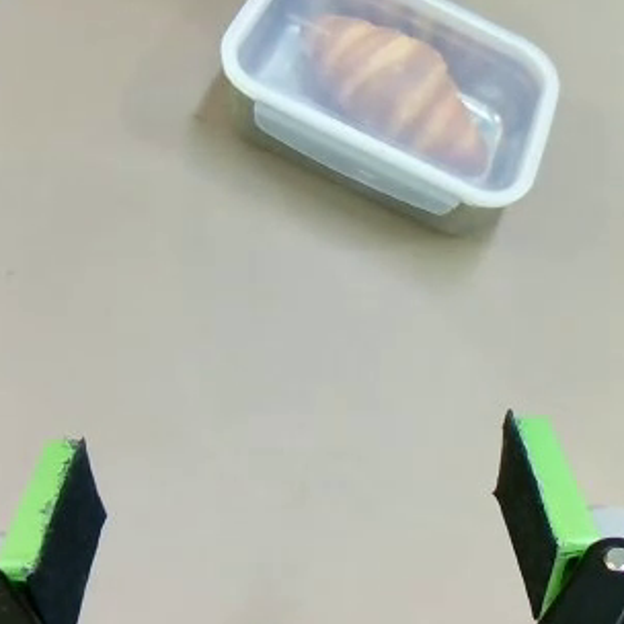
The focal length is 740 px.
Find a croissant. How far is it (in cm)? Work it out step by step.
Position in the image: (397, 87)
Edge pixels: (306, 44), (477, 125)
Span in pixels = sqrt((477 - 306)**2 + (125 - 44)**2) = 189 px
Real span ~ 12.3 cm
Depth = focal length * real span / span in pixels = 740 * 12.3 / 189 = 48.2 cm
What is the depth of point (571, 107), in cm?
51.0
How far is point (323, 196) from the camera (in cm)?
43.9
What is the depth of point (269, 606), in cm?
33.6
